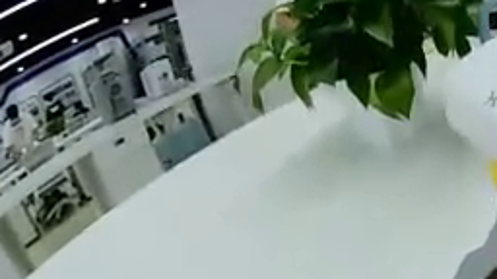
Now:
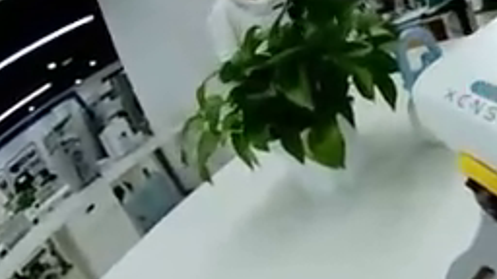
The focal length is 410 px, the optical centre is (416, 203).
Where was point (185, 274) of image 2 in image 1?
[214, 206]
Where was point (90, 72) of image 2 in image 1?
[139, 13]
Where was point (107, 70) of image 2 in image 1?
[157, 15]
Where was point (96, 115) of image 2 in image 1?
[138, 56]
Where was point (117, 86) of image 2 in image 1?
[164, 31]
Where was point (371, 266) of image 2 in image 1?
[427, 220]
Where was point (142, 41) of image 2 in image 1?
out of view
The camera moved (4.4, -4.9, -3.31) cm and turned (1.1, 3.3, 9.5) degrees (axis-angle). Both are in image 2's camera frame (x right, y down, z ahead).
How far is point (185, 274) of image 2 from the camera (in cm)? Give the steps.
Match in image 1: (214, 206)
Lens distortion: too large to triangulate
Estimated depth ≈ 62.4 cm
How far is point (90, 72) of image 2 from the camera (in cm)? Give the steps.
Match in image 1: (139, 13)
Lens distortion: too large to triangulate
Estimated depth ≈ 344.6 cm
